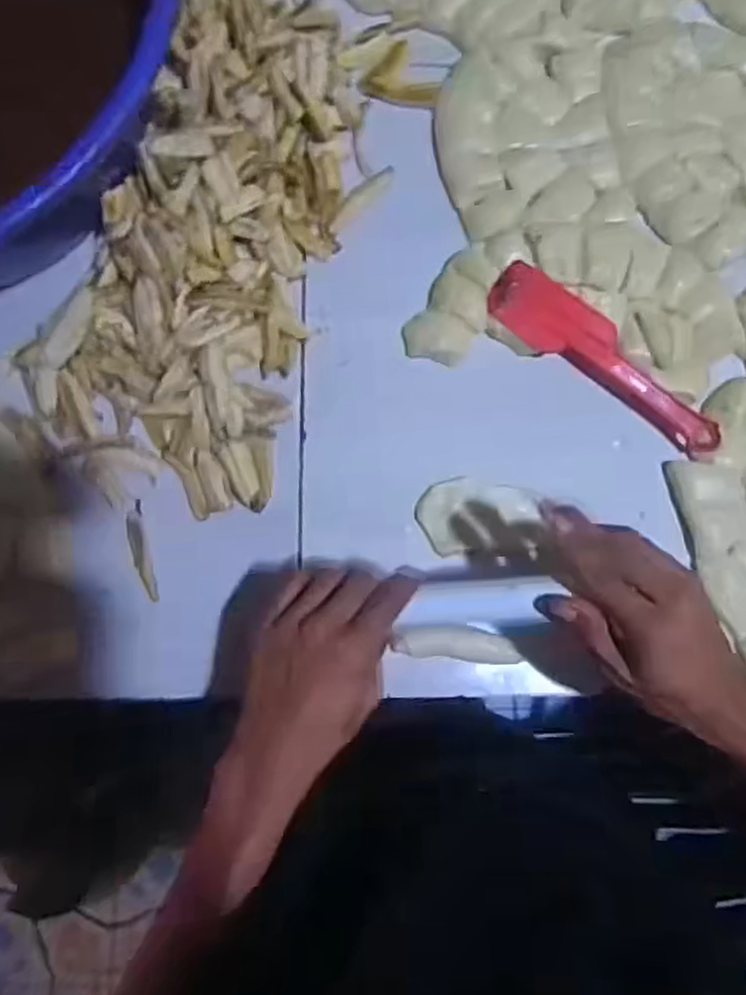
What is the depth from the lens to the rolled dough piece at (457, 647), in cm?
51.0
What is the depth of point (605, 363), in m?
0.518
